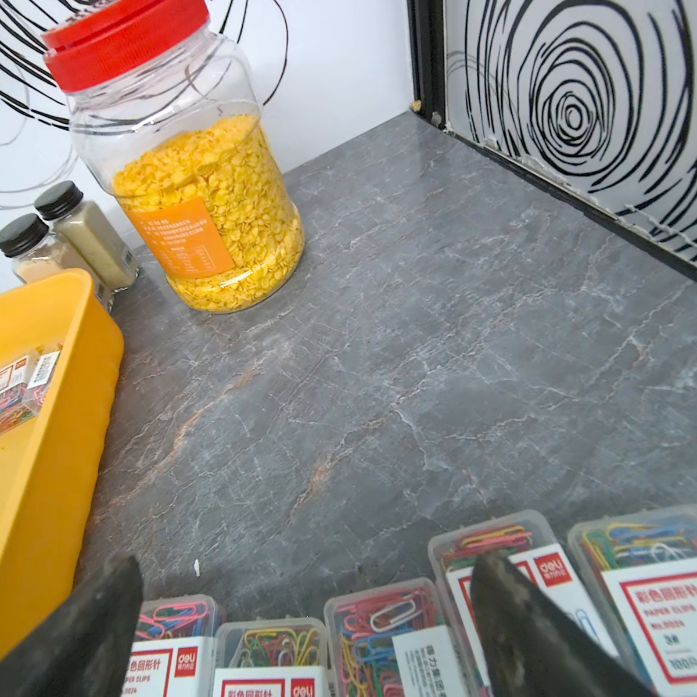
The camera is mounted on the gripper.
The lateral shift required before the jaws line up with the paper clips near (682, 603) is 5.2 inches right.
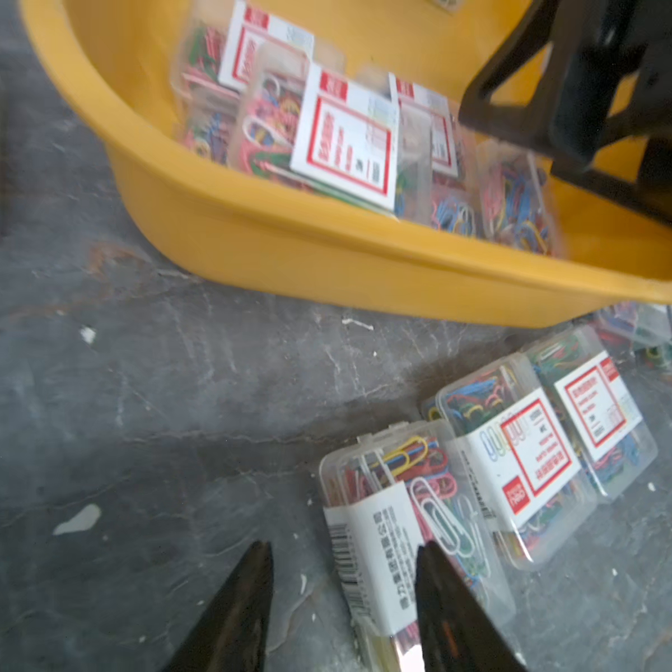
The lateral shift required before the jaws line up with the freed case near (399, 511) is 0.7 inches right.
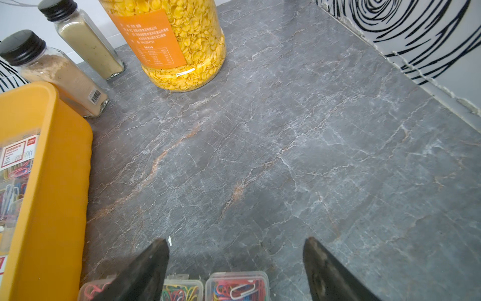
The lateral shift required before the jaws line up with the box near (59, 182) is 6.9 inches left.
